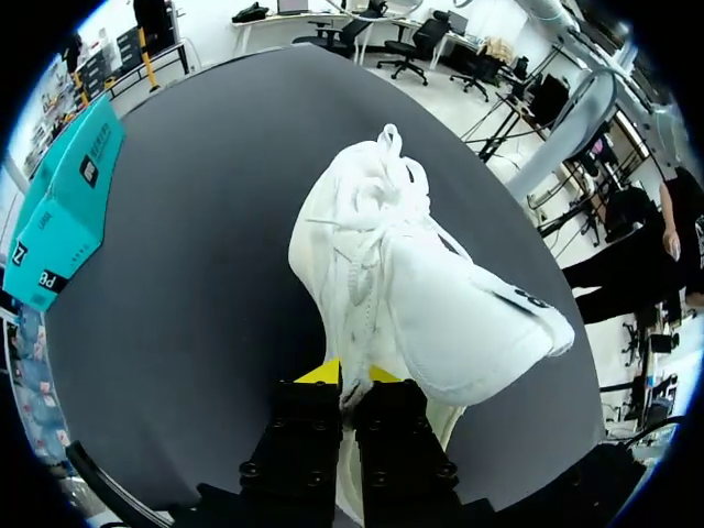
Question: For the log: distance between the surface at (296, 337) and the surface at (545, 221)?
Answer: My estimate is 2110 millimeters.

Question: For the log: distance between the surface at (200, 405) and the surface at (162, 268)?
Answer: My estimate is 169 millimeters.

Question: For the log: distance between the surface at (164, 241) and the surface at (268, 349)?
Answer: My estimate is 202 millimeters.

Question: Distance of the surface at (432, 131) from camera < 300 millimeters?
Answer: Nope.

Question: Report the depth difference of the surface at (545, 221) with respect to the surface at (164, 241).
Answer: About 1168 millimeters.

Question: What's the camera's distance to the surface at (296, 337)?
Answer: Roughly 221 millimeters.

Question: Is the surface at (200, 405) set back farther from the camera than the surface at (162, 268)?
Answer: Nope.

